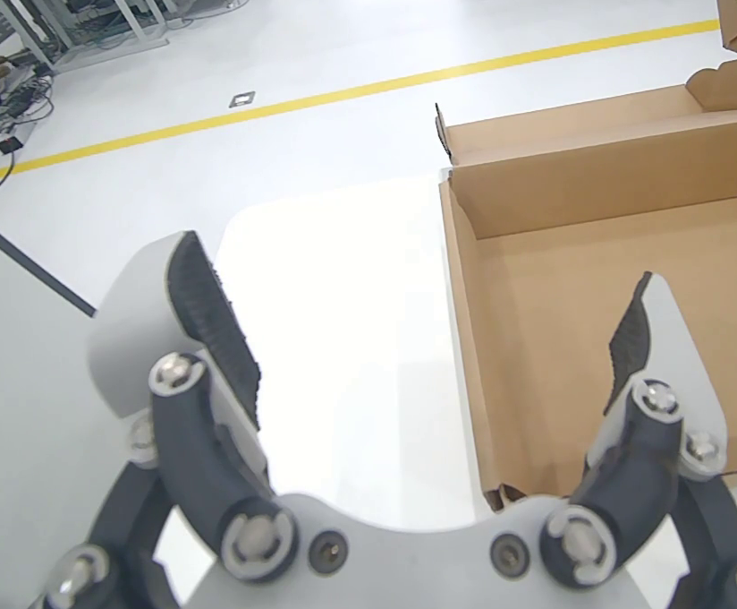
The distance between the lens and the glossy white floor at 360,0 is 253.1cm.
The extra depth of the spot at 414,2 over the spot at 351,600 is 225.7cm.
Between the spot at 139,311 and the spot at 529,230, the object deeper in the scene is the spot at 529,230.
Comparing the spot at 645,392 and the spot at 693,45, the smaller distance from the camera belongs to the spot at 645,392.
The spot at 529,230 and the spot at 414,2 sit about 263.0cm from each other.
The spot at 675,467 appears at a camera distance of 6.9cm.
The distance of the spot at 351,600 from the glossy white floor at 360,0 is about 316.5cm.
